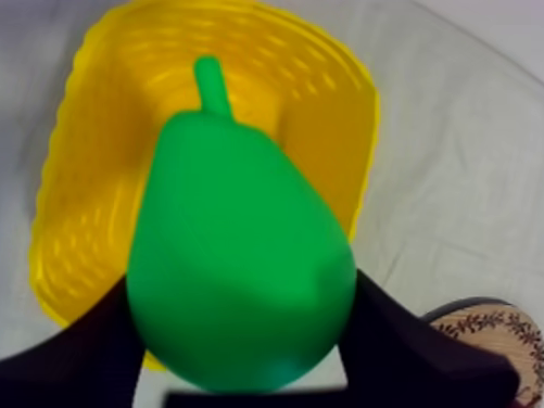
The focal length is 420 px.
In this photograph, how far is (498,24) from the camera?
0.365 metres

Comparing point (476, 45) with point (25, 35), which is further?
point (476, 45)

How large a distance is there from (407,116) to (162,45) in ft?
0.773

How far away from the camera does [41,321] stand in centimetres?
32.5

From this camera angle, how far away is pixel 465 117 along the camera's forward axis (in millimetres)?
399

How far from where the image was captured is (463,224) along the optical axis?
40.7 cm

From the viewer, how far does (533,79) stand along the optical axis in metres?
0.416

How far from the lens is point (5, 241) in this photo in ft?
1.025

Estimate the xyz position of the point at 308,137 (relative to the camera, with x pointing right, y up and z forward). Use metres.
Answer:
(0.028, 0.051, 0.318)

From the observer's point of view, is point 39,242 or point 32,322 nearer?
point 39,242

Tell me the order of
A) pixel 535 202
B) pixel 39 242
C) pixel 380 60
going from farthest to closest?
pixel 535 202, pixel 380 60, pixel 39 242

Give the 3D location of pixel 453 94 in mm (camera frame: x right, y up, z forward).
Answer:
(189, 112, 395)

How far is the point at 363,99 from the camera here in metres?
0.261

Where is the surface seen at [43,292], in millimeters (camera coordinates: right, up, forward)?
(-130, -51, 212)

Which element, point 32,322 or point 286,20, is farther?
point 32,322

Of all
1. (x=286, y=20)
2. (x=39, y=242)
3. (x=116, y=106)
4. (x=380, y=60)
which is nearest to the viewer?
(x=39, y=242)

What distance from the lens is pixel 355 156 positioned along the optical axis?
269mm

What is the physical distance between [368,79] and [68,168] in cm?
19.3

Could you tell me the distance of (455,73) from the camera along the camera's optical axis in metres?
0.394

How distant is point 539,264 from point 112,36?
0.505m

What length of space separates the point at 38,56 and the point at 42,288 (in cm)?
21.4

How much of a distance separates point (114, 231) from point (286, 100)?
0.568 feet

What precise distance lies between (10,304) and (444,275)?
423mm
